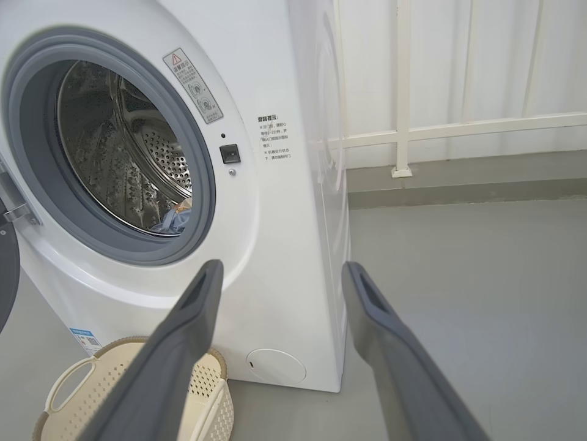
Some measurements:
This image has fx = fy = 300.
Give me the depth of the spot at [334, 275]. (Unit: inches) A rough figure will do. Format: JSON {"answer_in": 17}
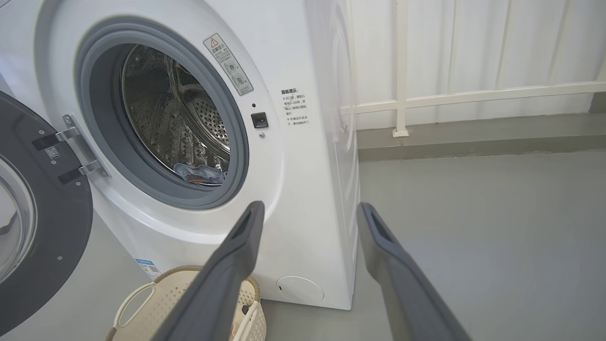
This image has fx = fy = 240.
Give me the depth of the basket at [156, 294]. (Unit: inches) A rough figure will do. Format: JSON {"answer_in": 21}
